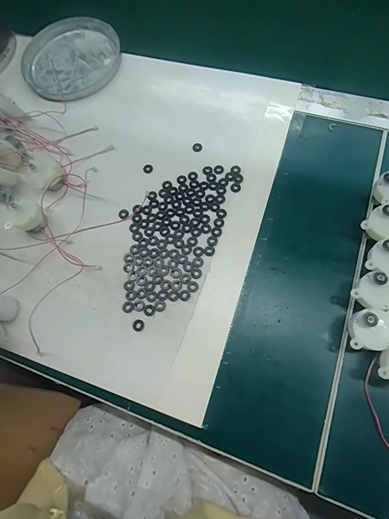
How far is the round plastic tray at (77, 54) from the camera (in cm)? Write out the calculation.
Edge pixels: (21, 61), (121, 61)
True size ≈ 13.3 cm
Size in pixels = 121 − 21 = 100 px
Focal length ≈ 290 px
Depth = focal length × true size ÷ size in pixels = 290 × 13.3 ÷ 100 = 38.6 cm
